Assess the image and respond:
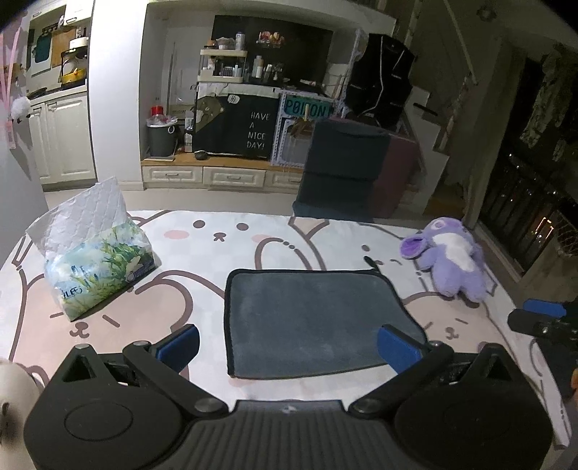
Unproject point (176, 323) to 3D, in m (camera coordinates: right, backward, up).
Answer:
(-0.157, -0.350, -0.083)

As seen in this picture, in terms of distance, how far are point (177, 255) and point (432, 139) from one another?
7.631ft

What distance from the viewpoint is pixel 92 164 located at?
66.18 inches

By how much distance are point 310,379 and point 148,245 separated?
0.304 metres

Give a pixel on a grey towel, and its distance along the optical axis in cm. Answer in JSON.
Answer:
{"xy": [310, 318], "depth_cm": 38.6}

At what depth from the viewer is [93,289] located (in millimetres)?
303

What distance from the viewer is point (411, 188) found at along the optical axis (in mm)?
2268

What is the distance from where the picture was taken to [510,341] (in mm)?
429

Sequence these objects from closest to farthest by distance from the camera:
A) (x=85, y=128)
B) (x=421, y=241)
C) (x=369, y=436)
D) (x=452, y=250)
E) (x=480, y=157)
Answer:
(x=369, y=436) → (x=452, y=250) → (x=421, y=241) → (x=85, y=128) → (x=480, y=157)

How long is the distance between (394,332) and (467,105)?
3218 mm

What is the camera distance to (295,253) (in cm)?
50.6

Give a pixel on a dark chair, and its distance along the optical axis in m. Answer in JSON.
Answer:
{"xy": [343, 169], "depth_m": 1.172}

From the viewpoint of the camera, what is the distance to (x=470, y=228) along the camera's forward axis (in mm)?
2517

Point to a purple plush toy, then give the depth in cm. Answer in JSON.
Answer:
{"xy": [451, 260], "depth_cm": 48.8}

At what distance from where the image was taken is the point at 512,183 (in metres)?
2.027

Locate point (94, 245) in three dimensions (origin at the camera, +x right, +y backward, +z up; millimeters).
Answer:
(-269, -305, 26)

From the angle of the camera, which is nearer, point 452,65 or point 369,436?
point 369,436

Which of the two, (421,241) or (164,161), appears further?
(164,161)

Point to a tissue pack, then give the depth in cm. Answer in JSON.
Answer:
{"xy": [97, 263], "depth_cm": 30.5}

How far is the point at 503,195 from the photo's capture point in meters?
2.159

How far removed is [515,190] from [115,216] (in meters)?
3.201
